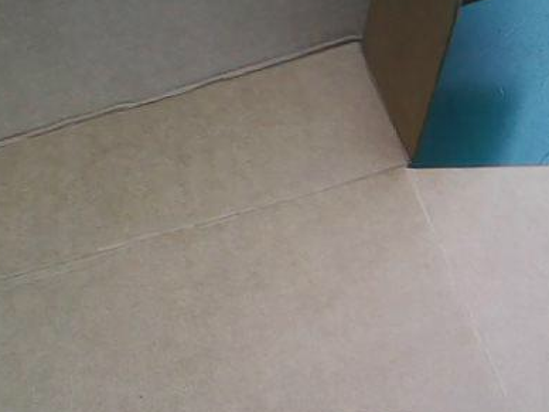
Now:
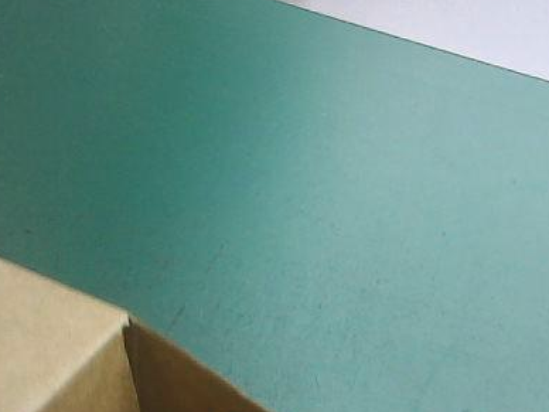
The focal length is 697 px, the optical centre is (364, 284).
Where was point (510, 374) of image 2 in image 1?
out of view
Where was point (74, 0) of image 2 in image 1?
out of view
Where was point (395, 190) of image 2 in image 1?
out of view
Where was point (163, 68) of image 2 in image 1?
out of view
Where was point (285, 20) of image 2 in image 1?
out of view
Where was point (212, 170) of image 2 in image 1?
out of view
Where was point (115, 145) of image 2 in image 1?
out of view
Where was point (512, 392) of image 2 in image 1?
out of view
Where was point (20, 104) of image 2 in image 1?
out of view
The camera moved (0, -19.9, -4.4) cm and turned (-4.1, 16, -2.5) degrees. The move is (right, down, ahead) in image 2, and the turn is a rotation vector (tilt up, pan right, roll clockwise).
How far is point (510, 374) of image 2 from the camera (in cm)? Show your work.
In image 1: out of view, so can't triangulate
Depth by eye: about 46.3 cm
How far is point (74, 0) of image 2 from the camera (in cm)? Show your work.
In image 1: out of view, so can't triangulate
Depth by eye: about 60.4 cm
